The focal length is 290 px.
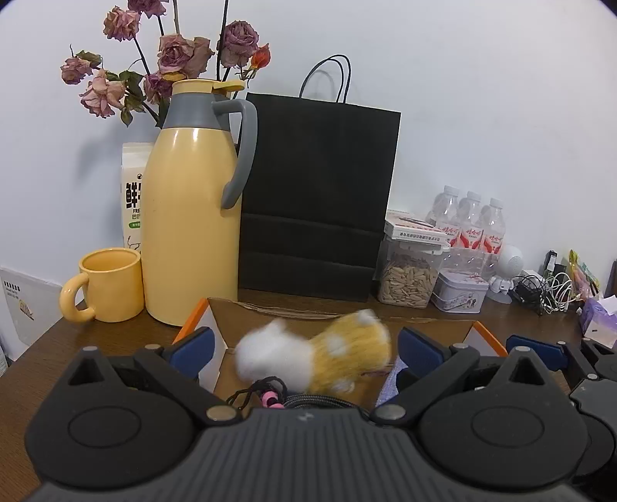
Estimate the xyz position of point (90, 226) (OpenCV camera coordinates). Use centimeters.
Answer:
(-53.8, -7.8, 56.6)

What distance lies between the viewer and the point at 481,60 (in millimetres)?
449

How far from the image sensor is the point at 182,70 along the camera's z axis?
0.978 ft

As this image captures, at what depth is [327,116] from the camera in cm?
41.4

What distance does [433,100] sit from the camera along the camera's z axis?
19.35 inches

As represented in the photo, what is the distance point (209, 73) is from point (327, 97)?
0.232 metres

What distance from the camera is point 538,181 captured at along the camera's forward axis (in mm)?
539

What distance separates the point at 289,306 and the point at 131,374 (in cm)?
37.9

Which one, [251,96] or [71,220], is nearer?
[251,96]

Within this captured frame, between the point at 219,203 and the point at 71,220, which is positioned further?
the point at 71,220

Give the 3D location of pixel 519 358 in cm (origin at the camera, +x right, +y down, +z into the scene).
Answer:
(7.3, 3.5, 7.5)

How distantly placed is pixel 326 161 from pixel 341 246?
0.457 ft

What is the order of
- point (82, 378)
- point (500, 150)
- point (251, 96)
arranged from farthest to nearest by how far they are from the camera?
point (500, 150) > point (251, 96) > point (82, 378)

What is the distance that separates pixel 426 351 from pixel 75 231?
805 millimetres

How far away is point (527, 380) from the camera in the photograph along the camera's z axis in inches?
2.73

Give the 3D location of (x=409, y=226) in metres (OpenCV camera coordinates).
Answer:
(0.157, -0.048, 0.421)

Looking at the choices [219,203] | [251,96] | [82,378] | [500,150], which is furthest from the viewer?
[500,150]

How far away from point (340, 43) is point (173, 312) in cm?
56.3

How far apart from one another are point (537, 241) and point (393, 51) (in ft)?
1.969

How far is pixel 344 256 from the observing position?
0.474 meters

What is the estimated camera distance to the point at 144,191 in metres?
0.307

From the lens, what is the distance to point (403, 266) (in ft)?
1.550
